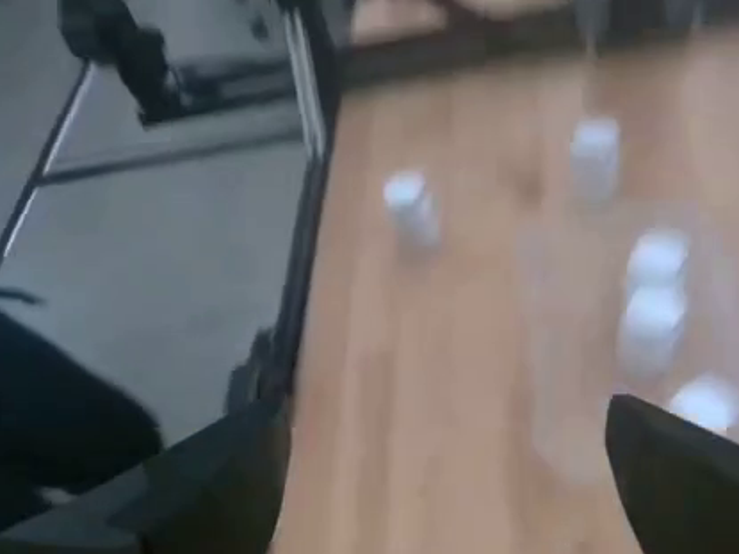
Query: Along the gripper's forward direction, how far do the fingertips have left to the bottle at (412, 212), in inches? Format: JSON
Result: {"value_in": 16.8}
